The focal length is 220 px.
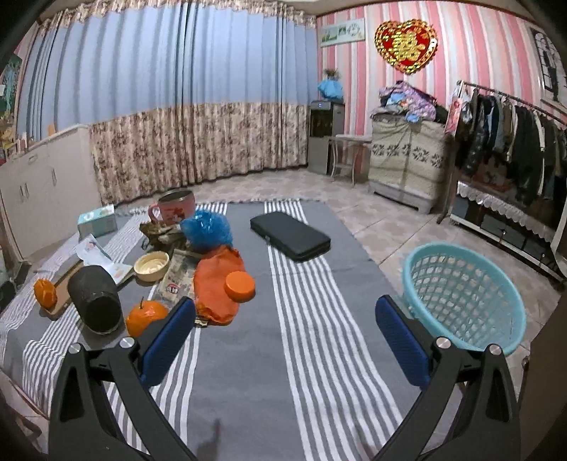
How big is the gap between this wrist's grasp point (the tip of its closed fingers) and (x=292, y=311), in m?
0.133

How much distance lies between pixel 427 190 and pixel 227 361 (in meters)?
2.102

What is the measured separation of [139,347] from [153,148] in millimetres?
2468

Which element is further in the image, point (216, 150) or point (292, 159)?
point (292, 159)

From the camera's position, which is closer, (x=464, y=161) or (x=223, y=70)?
(x=464, y=161)

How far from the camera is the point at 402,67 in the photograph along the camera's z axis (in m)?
1.696

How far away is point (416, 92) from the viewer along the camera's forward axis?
5.007ft

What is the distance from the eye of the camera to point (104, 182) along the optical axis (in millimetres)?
1646

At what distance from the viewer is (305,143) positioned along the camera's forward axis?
301.6 centimetres

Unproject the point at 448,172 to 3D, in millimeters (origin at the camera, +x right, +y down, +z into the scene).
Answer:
(1602, -585, 1630)

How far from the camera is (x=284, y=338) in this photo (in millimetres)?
213

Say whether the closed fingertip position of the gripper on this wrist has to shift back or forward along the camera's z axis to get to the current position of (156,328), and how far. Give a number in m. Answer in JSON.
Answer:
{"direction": "back", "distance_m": 0.057}

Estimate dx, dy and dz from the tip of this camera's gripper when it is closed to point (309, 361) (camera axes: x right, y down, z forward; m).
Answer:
(0.023, 0.089, 0.057)

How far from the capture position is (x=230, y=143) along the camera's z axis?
8.063 feet

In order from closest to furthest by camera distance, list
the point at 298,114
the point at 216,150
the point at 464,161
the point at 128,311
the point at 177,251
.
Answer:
the point at 128,311 < the point at 177,251 < the point at 464,161 < the point at 216,150 < the point at 298,114

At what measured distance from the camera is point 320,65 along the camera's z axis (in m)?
2.558

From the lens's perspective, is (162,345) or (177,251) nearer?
(162,345)

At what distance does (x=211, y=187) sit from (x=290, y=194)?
3.018 feet

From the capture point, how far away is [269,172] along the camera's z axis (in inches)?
114.41

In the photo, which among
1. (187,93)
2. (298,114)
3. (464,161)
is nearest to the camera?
(464,161)

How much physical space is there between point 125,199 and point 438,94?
140.93 inches

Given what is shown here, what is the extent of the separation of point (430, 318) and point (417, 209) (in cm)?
206.3

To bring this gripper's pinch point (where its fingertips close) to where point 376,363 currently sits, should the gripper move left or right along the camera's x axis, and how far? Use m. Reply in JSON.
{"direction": "right", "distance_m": 0.092}

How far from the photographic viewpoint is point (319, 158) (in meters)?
2.847

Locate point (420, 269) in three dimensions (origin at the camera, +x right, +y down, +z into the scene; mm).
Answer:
(253, 68, 345)

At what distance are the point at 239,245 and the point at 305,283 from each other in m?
0.146

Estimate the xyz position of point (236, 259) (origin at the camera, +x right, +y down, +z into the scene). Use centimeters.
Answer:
(-7.2, 4.0, 32.4)
